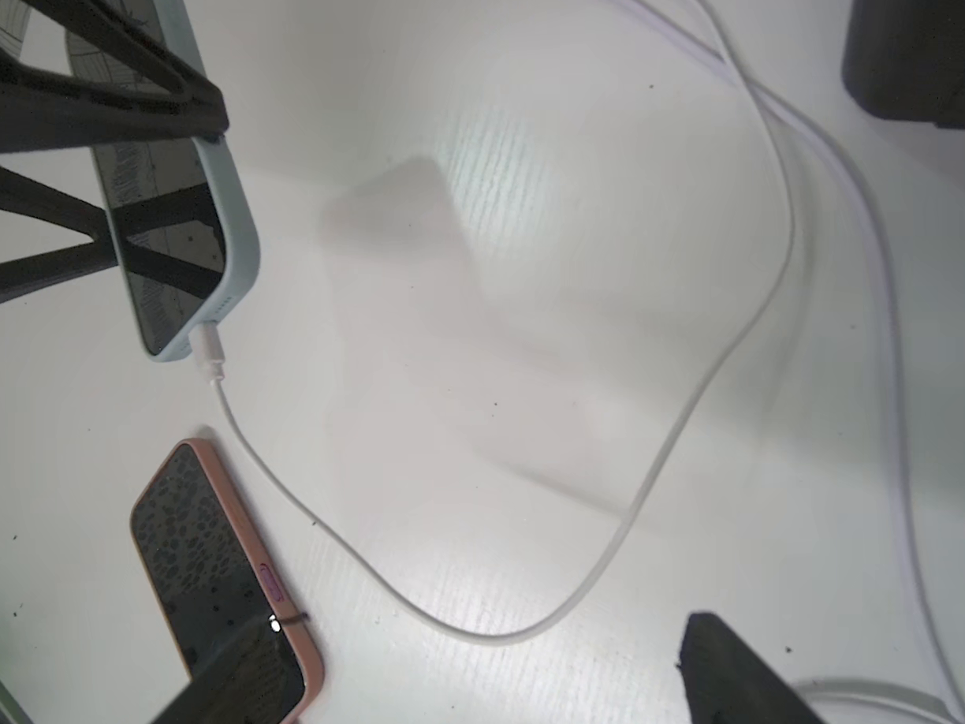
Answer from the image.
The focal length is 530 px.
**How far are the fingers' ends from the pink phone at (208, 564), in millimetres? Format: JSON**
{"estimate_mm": 243}

